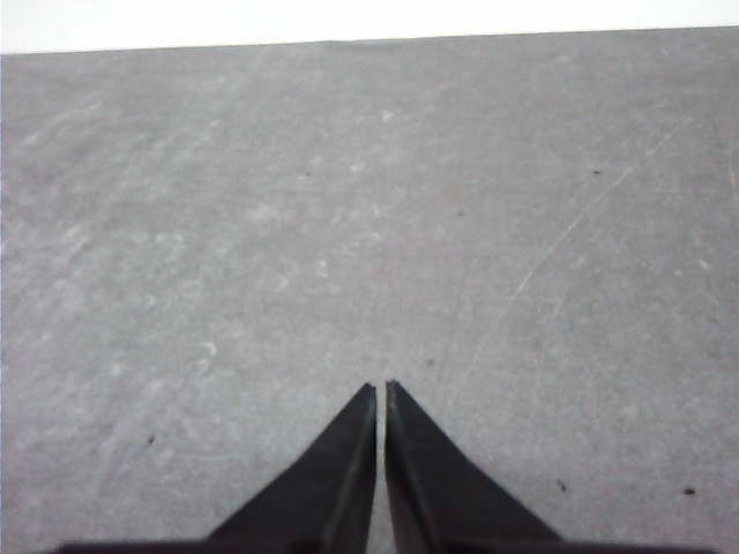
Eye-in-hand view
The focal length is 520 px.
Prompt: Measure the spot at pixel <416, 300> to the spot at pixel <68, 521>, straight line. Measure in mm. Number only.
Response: 204

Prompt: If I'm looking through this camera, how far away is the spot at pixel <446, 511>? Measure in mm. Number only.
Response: 72

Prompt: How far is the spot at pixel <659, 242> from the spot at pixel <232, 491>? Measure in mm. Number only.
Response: 290

